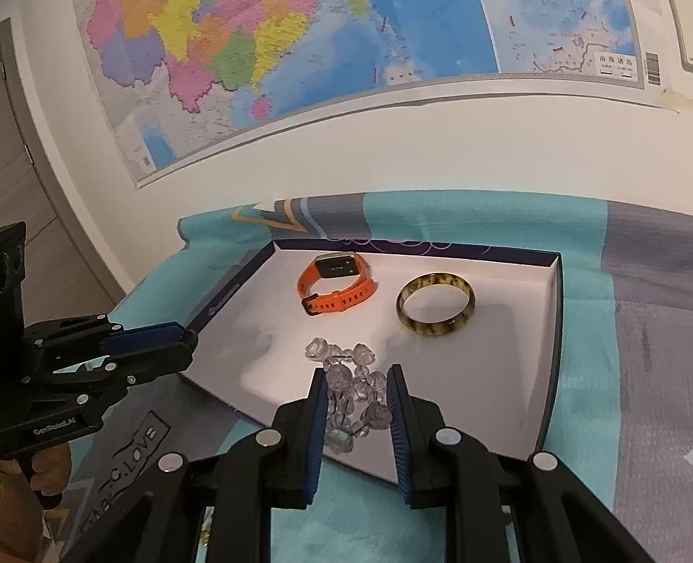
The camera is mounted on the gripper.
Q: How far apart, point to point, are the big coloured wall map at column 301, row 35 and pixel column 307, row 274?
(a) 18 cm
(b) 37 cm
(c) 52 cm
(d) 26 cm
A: d
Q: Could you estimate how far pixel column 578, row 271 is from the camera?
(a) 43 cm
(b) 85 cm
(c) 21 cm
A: c
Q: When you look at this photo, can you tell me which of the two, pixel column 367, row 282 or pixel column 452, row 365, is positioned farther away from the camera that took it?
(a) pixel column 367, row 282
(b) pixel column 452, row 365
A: a
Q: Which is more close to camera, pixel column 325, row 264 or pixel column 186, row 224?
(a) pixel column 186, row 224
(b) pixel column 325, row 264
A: b
